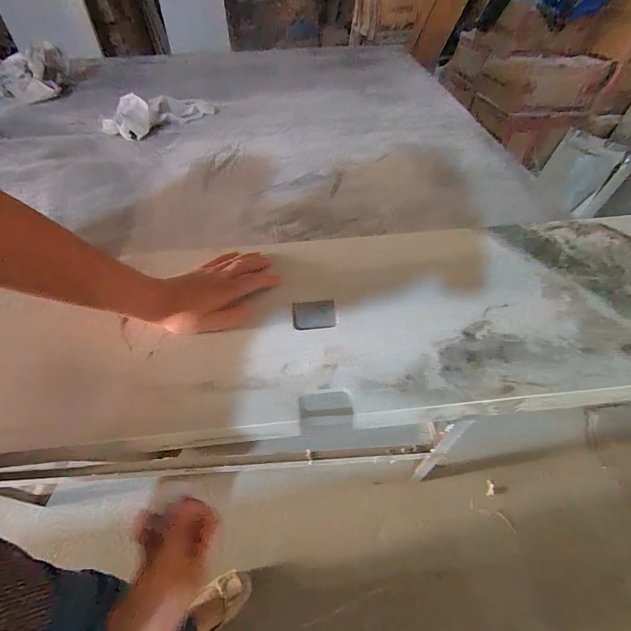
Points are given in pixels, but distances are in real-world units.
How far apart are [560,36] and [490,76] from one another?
0.365 m

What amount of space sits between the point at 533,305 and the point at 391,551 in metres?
0.818

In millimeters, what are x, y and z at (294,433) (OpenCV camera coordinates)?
(-22, 127, 353)

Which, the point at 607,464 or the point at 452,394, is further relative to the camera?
the point at 607,464

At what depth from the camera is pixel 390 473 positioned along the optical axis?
40.60 inches

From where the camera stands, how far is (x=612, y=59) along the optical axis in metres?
1.293

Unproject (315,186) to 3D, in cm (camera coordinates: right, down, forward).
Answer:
(-0.1, -24.8, 63.0)

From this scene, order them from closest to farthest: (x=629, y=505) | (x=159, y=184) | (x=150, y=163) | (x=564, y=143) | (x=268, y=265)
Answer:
(x=268, y=265) → (x=159, y=184) → (x=150, y=163) → (x=629, y=505) → (x=564, y=143)

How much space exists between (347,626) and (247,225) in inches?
39.30

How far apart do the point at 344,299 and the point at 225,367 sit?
0.577 feet

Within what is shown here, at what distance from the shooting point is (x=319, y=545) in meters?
0.938

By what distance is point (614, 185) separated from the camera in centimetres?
127.4

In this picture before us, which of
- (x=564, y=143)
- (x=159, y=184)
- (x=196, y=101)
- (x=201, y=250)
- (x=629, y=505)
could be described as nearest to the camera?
(x=201, y=250)

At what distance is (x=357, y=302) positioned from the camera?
43.2cm

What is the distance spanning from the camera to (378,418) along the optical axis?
340 mm

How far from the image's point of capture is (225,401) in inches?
13.54

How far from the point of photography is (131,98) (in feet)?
2.507

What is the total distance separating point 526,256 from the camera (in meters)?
0.479

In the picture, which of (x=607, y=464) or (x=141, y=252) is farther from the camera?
(x=607, y=464)

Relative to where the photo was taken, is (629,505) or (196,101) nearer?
(196,101)

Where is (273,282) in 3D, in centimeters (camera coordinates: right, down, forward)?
(-5.8, -4.5, 44.5)

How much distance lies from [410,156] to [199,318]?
1.832ft

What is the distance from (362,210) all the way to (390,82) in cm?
70.4
